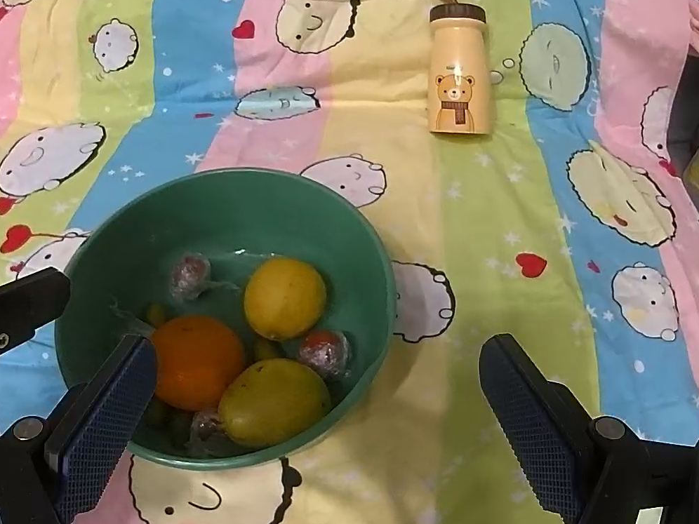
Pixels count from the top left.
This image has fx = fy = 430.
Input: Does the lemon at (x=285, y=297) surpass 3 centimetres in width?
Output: Yes.
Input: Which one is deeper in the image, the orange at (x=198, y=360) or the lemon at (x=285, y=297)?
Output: lemon
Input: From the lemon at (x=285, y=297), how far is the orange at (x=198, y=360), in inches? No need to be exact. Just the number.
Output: 3
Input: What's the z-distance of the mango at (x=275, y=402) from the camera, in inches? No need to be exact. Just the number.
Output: 8
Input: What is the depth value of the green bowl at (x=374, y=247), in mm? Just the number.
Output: 252
